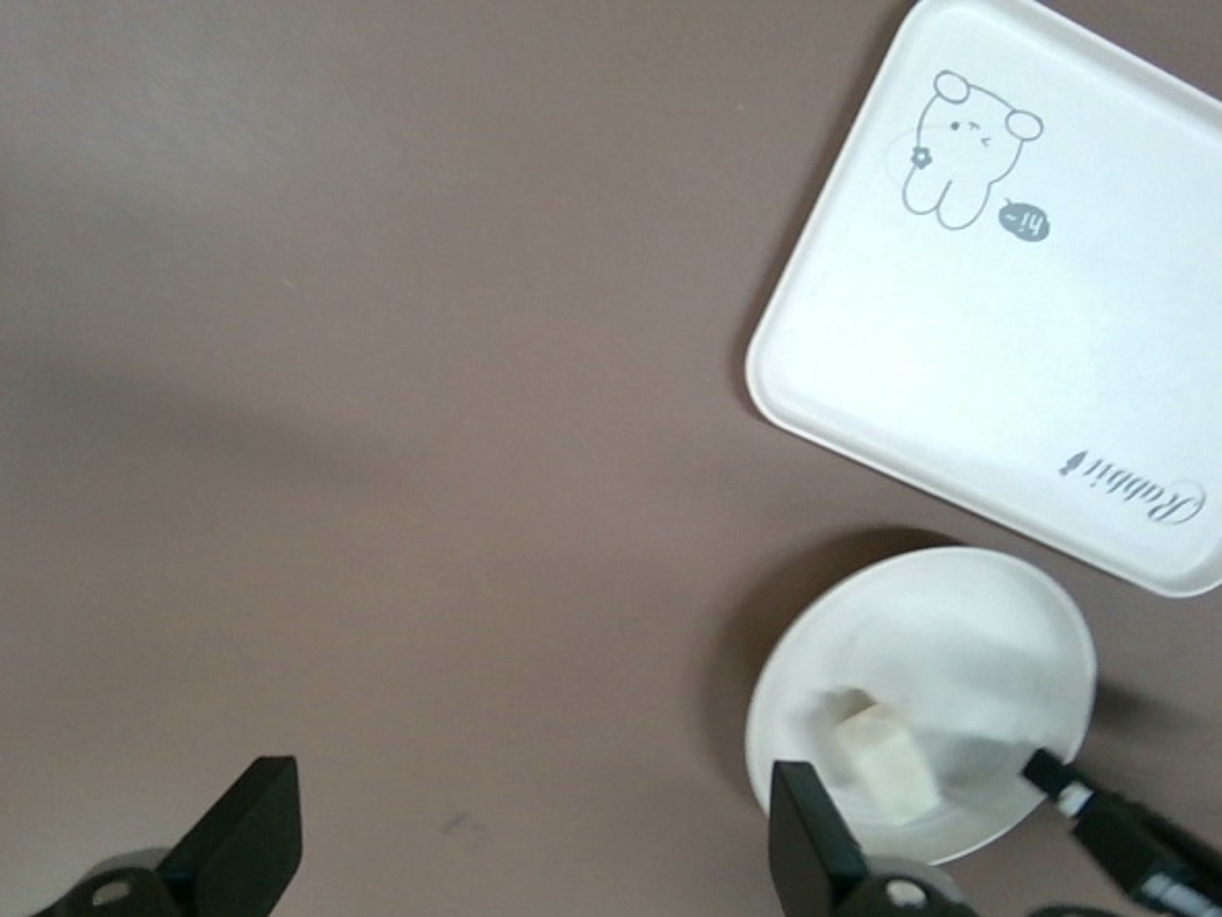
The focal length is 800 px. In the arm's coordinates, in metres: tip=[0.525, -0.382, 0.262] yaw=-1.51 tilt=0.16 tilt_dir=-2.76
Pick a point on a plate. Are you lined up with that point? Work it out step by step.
Plate: at (965, 639)
Spot straight below the gripper: (539, 504)
Error right in the picture ≈ 0.239 m
Error up in the picture ≈ -0.087 m
Picture right, in the arm's axes = (cos(yaw), sin(yaw)) = (cos(-1.51), sin(-1.51)) = (0.061, -0.998)
Picture up, in the arm's axes = (-sin(yaw), cos(yaw)) = (0.998, 0.061)
Move = error right × picture right + error up × picture up = 0.239 × (0.061, -0.998) + (-0.087) × (0.998, 0.061) = (-0.072, -0.244) m
Target = tip + move = (0.525, -0.382) + (-0.072, -0.244) = (0.453, -0.626) m
Distance to move = √((-0.072)² + (-0.244)²) = 0.254 m
Lined up (within 0.02 m)? 0.254 ≥ 0.02, so no
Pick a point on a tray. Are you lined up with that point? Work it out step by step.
Tray: at (998, 321)
Spot straight below the gripper: (539, 504)
Error right in the picture ≈ 0.239 m
Error up in the picture ≈ 0.091 m
Picture right, in the arm's axes = (cos(yaw), sin(yaw)) = (cos(-1.51), sin(-1.51)) = (0.061, -0.998)
Picture up, in the arm's axes = (-sin(yaw), cos(yaw)) = (0.998, 0.061)
Move = error right × picture right + error up × picture up = 0.239 × (0.061, -0.998) + 0.091 × (0.998, 0.061) = (0.105, -0.233) m
Target = tip + move = (0.525, -0.382) + (0.105, -0.233) = (0.630, -0.615) m
Distance to move = √(0.105² + (-0.233)²) = 0.256 m
Lined up (within 0.02 m)? 0.256 ≥ 0.02, so no
